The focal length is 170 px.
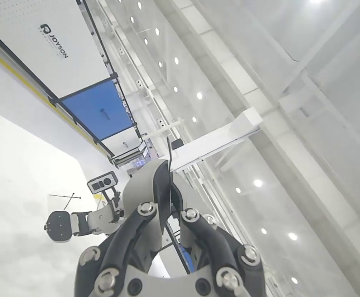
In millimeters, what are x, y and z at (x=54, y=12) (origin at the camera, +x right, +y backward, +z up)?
(-1248, -1695, 1330)

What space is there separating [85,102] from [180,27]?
4322mm

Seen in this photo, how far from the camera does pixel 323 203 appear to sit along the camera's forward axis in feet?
9.728

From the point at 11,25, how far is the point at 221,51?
415.9cm

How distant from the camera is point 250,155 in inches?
187.47

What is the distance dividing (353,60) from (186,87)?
13.187 ft

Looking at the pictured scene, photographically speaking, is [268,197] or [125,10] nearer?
[268,197]

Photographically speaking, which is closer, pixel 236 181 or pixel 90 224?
pixel 90 224

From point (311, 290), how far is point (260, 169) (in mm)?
3303

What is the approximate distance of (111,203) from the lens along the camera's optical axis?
320 mm

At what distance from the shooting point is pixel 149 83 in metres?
6.545

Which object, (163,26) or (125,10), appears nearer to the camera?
(163,26)

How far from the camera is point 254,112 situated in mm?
3861

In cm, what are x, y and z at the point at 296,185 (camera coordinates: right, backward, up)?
(262.2, -370.5, -85.5)

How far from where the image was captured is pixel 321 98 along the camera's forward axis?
3.129m

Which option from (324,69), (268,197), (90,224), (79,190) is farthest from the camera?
(268,197)

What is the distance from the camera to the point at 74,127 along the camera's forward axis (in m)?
2.616

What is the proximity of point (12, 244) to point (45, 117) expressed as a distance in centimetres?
213.6

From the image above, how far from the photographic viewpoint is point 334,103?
9.867ft

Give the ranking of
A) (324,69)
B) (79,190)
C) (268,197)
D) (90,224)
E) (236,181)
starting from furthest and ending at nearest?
(236,181) > (268,197) > (324,69) > (79,190) > (90,224)

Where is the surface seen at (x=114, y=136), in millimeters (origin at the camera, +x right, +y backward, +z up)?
(-1393, -3357, 243)

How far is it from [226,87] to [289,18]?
5.707 ft

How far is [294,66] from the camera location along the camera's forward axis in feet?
11.262
